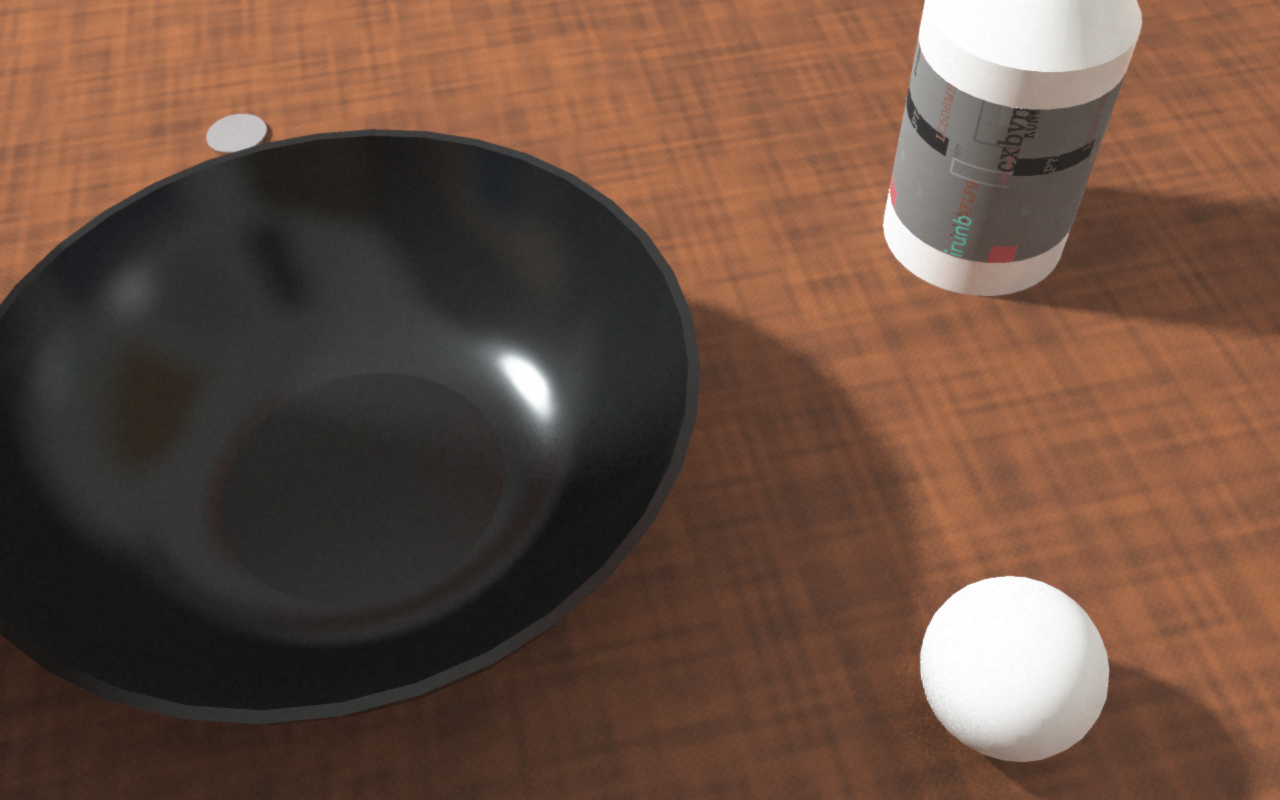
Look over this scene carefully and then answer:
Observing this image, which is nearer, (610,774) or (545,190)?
(610,774)

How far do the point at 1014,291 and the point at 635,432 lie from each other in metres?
0.146

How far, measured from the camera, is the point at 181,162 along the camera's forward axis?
44.2 cm

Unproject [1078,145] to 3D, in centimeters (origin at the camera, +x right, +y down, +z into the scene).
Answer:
(12.5, -7.3, 35.2)

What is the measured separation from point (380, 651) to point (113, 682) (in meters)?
0.066

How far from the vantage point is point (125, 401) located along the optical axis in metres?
0.349

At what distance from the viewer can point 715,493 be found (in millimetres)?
350

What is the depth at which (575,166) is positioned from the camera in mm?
438

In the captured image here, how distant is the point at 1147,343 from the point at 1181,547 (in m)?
0.074

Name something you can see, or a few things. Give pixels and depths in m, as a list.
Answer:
- bowl [332, 425]: 0.362 m
- ball [1014, 669]: 0.271 m

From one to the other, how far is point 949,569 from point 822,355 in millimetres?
81

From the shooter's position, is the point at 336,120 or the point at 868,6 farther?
the point at 868,6

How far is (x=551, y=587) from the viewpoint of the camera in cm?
30.6

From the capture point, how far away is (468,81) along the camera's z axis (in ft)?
1.538

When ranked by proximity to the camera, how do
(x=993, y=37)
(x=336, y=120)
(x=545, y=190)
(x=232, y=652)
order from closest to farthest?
(x=232, y=652) < (x=993, y=37) < (x=545, y=190) < (x=336, y=120)

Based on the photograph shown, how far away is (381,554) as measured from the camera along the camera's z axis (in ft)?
1.096

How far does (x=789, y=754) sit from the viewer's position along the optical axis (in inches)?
11.87

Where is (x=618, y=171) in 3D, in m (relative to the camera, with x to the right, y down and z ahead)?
(-0.008, -0.081, 0.436)
